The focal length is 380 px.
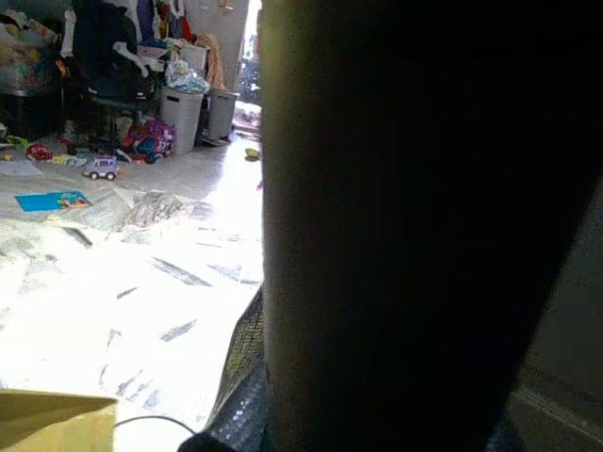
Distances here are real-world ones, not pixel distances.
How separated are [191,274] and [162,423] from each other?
652 mm

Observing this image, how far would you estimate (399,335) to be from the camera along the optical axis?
73 mm

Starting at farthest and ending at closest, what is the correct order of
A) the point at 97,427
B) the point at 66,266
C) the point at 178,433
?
the point at 66,266 > the point at 178,433 > the point at 97,427

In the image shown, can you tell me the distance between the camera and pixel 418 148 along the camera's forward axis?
0.06 metres

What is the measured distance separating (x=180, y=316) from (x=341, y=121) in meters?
1.32

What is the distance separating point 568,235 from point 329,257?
42 mm

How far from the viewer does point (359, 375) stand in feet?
0.25

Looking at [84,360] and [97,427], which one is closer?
[97,427]

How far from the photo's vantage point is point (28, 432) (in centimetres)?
54.5

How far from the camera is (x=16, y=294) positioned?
3.953ft

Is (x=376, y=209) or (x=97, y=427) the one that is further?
(x=97, y=427)

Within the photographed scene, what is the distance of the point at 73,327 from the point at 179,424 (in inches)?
18.26

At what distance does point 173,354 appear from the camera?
1.11m

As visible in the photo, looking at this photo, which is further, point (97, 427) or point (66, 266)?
point (66, 266)

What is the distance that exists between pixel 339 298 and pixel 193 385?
1099 millimetres

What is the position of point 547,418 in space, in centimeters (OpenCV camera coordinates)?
(25.3, 20.4, 39.8)

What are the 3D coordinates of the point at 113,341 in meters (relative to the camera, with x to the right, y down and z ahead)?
(-0.550, 0.349, 1.112)

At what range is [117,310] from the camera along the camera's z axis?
1232 mm

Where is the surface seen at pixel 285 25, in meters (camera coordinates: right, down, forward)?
(-0.003, -0.031, 0.062)

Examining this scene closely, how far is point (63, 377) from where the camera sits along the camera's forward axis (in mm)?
973

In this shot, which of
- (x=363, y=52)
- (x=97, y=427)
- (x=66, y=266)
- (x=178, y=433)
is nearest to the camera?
(x=363, y=52)

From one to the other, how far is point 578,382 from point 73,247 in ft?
5.32

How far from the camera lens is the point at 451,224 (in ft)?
0.21
